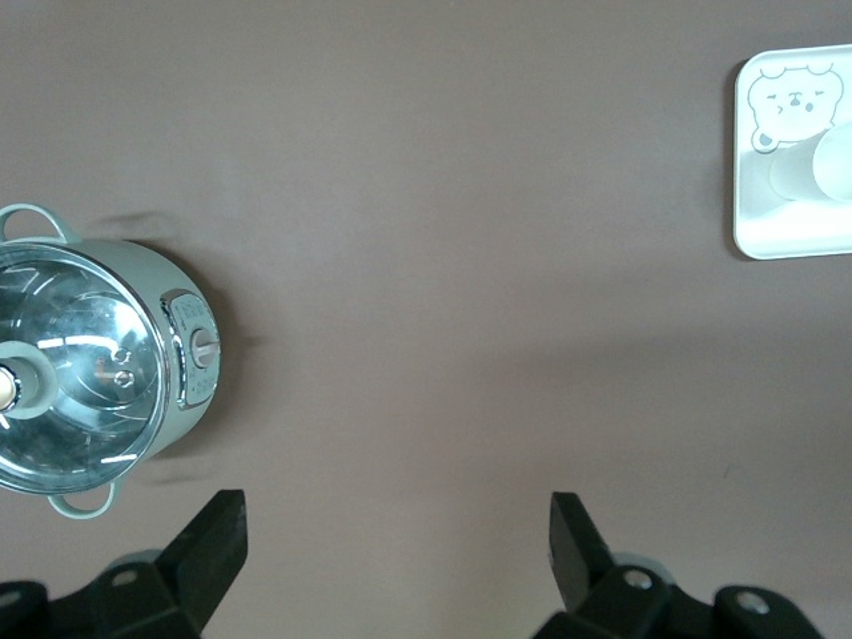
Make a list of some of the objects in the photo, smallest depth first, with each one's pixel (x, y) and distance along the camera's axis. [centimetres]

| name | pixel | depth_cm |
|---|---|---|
| white cup | [819, 167] | 49.0 |
| white electric cooking pot | [109, 352] | 53.9 |
| white rectangular tray | [783, 99] | 56.3 |

